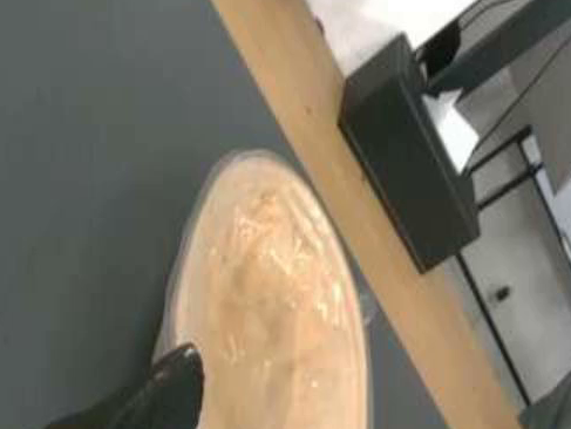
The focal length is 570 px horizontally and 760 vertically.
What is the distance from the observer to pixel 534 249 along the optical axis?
282.5 cm

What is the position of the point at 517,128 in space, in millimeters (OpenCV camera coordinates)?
(1056, -298, 2479)

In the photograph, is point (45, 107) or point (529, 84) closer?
point (45, 107)

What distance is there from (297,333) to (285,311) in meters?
0.01

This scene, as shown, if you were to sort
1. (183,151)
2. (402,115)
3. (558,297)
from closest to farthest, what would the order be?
1. (183,151)
2. (402,115)
3. (558,297)

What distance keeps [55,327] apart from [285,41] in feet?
1.44

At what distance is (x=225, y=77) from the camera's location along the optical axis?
0.50 meters

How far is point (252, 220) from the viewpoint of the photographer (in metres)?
0.35

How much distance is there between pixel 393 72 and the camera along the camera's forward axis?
26.08 inches

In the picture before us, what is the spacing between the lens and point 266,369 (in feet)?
1.15

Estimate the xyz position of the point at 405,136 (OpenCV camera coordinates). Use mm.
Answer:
(145, -70, 678)

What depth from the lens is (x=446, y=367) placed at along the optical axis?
2.299ft

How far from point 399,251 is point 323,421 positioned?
402 mm

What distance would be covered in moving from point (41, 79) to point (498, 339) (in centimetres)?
304.0

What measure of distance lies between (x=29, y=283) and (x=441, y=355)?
0.55 metres

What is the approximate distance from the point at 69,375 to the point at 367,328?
333 mm

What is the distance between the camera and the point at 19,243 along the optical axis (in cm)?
27.4

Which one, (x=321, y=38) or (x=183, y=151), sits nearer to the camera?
(x=183, y=151)

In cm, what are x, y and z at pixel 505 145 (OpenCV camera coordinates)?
(101.9, -24.1, 252.3)

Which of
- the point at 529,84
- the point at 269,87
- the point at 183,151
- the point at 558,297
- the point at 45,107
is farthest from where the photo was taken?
the point at 558,297

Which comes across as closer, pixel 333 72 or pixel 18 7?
pixel 18 7

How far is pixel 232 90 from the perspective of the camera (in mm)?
503

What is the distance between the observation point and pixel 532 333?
115.10 inches
